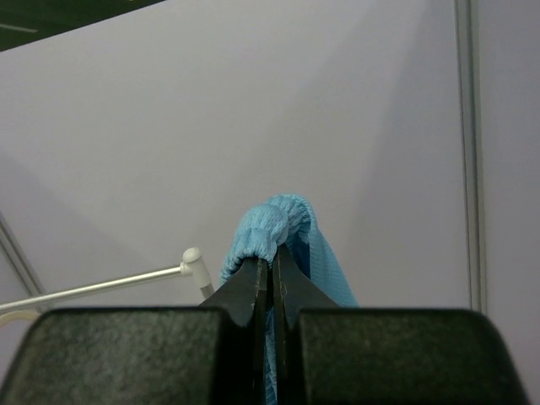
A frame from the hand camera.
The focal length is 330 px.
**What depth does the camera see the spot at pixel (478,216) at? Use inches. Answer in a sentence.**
I'd estimate 28.7 inches.

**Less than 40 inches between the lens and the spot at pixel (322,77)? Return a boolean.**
true

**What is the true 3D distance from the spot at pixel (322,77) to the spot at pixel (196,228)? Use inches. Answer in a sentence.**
My estimate is 18.4 inches.

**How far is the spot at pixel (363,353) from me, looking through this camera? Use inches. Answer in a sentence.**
It's about 1.2 inches away.

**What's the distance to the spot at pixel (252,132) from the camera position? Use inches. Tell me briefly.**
About 28.9 inches from the camera.

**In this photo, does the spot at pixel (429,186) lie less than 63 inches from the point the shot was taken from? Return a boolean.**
true

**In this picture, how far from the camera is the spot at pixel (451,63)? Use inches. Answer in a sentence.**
That's 25.4 inches.

